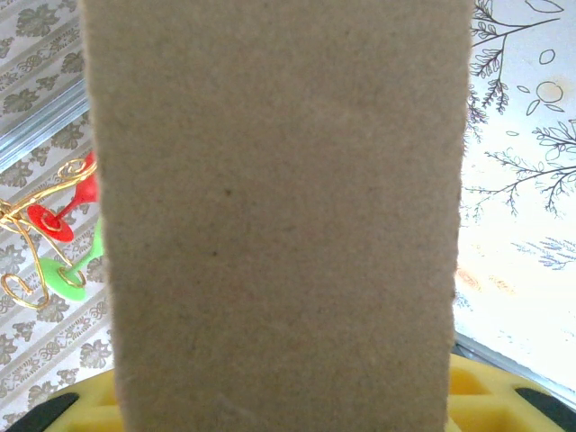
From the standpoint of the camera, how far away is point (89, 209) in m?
0.791

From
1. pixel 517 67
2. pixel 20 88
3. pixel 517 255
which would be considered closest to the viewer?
pixel 517 67

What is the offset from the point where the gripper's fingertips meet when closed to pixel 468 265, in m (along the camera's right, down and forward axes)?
(0.140, 0.004, 0.184)

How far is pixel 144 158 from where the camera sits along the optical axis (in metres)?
0.048

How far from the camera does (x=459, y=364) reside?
2.77 inches

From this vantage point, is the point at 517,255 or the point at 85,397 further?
the point at 517,255

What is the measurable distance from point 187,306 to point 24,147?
0.923m

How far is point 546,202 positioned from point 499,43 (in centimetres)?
7.9

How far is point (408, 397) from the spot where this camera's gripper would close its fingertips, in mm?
44

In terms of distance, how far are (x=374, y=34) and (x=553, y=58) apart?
0.107m

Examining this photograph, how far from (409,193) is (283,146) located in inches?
0.78

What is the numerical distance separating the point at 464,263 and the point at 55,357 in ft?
2.878

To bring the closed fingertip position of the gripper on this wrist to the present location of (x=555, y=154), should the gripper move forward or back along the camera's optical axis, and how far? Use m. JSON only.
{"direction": "forward", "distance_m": 0.048}

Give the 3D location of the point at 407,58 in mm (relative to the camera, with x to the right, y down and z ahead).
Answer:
(17, -22, 50)

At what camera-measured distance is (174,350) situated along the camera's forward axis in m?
0.050

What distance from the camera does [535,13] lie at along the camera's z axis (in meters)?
0.112

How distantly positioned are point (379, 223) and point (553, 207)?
0.156 m

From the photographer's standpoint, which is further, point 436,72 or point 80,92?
point 80,92

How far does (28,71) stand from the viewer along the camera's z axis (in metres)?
0.638

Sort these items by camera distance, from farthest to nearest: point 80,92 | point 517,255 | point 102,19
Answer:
point 80,92, point 517,255, point 102,19

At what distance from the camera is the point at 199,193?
0.161 ft

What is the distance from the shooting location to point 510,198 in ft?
0.598

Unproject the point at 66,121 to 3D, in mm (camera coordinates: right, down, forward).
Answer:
(-502, -212, 777)

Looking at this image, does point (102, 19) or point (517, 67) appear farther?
point (517, 67)

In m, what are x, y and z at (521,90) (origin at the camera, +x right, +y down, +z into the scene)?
(0.090, -0.049, 0.135)

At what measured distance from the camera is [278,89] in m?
0.049

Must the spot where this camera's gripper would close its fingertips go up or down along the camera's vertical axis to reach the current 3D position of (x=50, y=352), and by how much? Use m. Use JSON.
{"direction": "down", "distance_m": 0.270}
